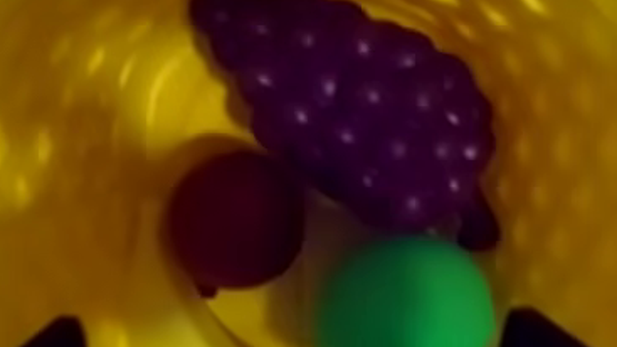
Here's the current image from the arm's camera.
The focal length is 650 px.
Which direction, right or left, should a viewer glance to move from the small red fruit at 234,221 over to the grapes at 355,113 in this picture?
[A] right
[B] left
A
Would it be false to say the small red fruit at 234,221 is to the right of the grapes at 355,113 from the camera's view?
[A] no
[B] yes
B
